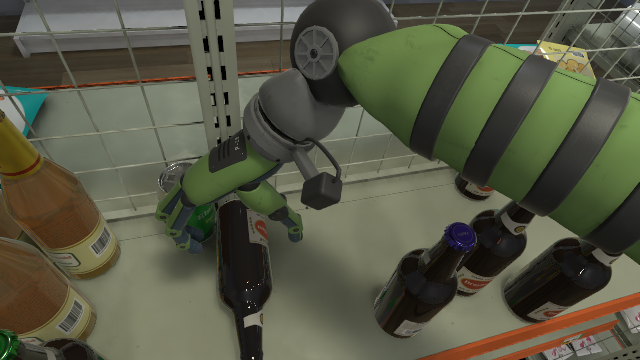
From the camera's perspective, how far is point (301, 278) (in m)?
0.533

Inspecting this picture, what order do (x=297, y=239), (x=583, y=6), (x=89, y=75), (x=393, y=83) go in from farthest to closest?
(x=89, y=75) → (x=583, y=6) → (x=297, y=239) → (x=393, y=83)

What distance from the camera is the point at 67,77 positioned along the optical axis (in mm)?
2137

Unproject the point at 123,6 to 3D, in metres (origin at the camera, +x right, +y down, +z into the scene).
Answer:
(-1.257, -1.109, 2.405)

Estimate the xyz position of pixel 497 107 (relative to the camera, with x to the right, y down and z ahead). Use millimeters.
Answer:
(90, -37, 190)

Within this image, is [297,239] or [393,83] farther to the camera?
[297,239]

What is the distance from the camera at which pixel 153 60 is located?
7.608 feet

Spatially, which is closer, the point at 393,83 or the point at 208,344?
the point at 393,83

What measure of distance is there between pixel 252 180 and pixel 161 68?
2257 millimetres

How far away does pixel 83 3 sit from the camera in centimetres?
237.4

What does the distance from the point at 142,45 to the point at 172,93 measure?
1929 mm

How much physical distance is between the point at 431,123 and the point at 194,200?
0.731 ft

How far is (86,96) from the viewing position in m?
0.706

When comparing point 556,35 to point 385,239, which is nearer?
point 385,239

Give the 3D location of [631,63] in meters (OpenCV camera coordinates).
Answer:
(0.745, -0.279, 0.900)

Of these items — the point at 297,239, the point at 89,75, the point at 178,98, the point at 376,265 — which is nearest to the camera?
the point at 297,239

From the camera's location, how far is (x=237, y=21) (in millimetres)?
2450

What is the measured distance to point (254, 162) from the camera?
31.6 cm

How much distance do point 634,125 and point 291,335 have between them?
0.425 meters

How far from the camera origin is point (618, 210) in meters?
0.174

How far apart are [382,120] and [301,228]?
0.678 ft

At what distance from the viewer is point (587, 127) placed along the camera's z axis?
17.5 cm

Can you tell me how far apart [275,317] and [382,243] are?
19.7cm
